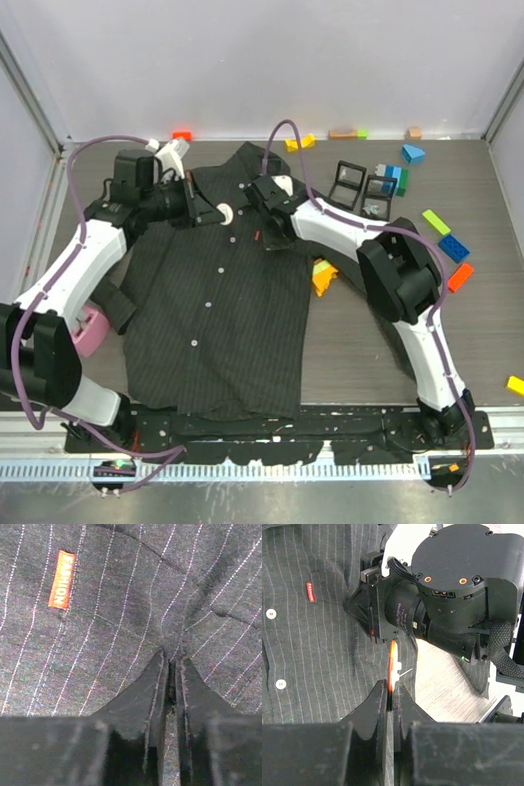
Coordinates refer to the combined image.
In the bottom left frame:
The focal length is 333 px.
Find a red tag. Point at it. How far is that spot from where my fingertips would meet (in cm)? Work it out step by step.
Where the fingertips would meet: at (170, 664), depth ~ 14.9 cm
Red tag: at (61, 579), depth ~ 13.8 cm
Ahead = object depth - fingertip depth = 13.8 - 14.9 = -1.1 cm
Right of the fingertips ~ -4.5 cm
Down from the fingertips ~ -3.6 cm
Distance = sqrt(ahead**2 + right**2 + down**2) = sqrt((-1.1)**2 + (-4.5)**2 + (-3.6)**2) = 5.9 cm
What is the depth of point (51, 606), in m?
0.142
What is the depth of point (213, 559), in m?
0.134
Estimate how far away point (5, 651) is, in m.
0.150
